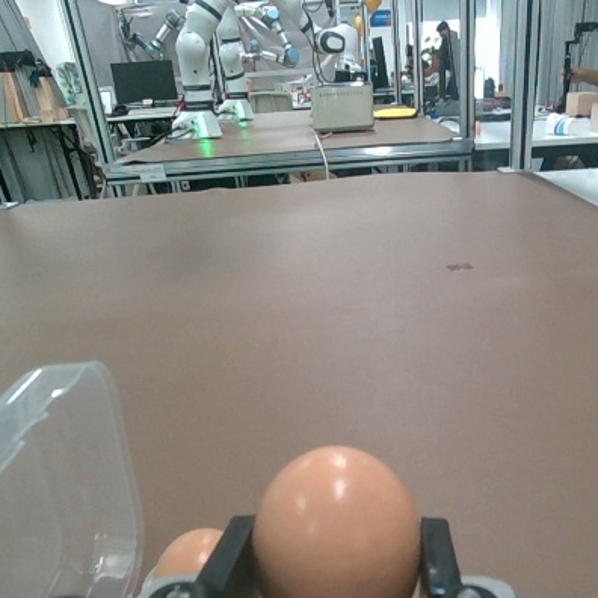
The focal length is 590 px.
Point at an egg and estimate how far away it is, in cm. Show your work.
Position in the image: (339, 526)
Endpoints: (254, 550), (419, 550)
Apparent span = 419 - 254 = 165 px
Actual span ≈ 4.0 cm
Depth = focal length × actual span / apparent span = 590 × 4.0 / 165 = 14.3 cm
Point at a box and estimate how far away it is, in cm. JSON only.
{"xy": [23, 517], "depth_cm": 16.3}
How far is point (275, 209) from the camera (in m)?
1.09
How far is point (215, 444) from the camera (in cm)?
39.2
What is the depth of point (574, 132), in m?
2.03
